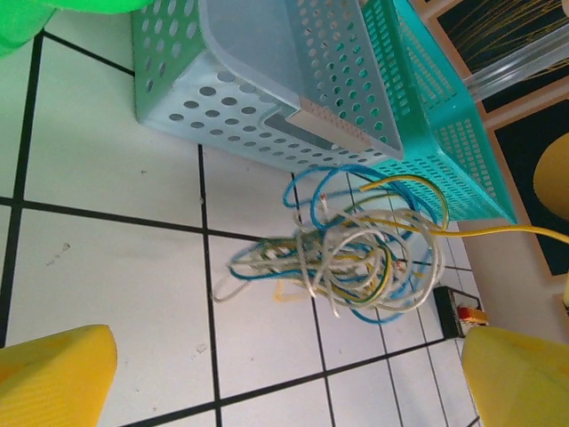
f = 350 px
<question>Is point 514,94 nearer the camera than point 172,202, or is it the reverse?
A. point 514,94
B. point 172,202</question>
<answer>B.</answer>
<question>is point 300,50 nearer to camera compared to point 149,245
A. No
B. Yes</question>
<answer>A.</answer>
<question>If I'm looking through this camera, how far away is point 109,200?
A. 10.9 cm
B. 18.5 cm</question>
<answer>B.</answer>
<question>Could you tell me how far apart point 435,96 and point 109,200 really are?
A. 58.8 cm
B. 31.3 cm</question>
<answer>A.</answer>
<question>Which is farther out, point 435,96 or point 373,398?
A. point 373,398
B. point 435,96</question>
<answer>B.</answer>
